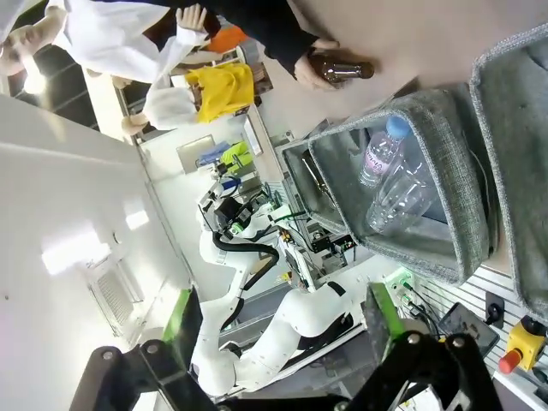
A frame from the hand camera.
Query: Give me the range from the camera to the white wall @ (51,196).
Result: Estimated at 2211 millimetres.
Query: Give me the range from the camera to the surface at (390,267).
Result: Estimated at 858 millimetres.
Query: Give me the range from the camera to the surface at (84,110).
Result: Estimated at 4745 millimetres.
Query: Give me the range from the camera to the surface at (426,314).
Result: Estimated at 802 millimetres.
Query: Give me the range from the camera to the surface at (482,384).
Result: Estimated at 65 millimetres.
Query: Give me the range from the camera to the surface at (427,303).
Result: Estimated at 817 millimetres.
